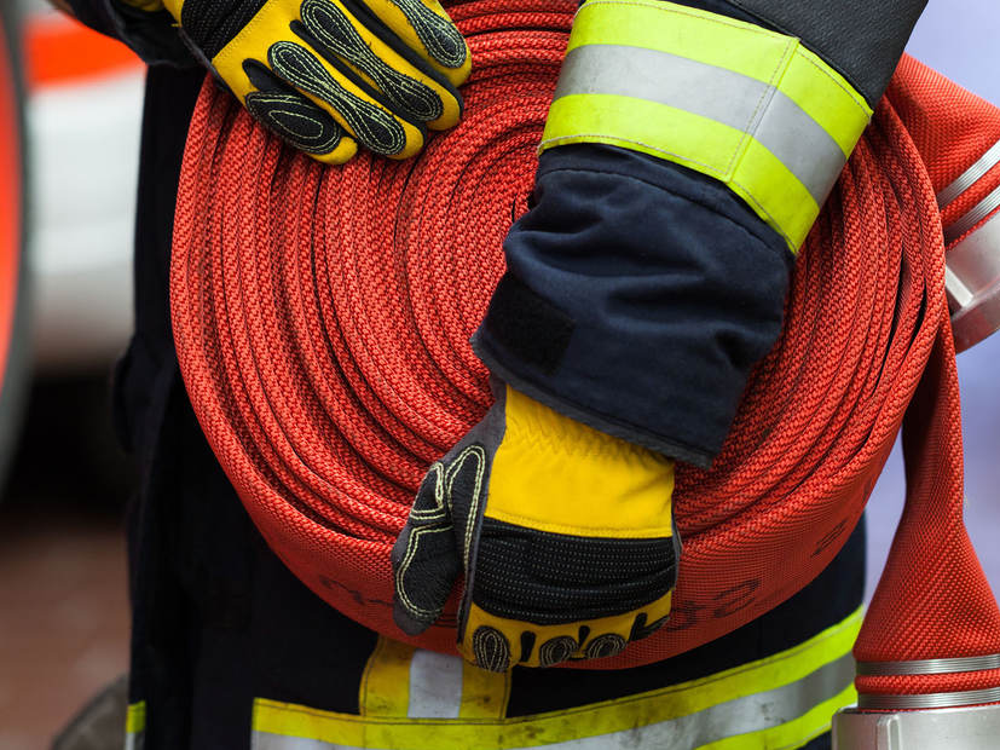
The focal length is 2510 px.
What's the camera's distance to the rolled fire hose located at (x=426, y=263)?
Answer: ~131.0 centimetres.
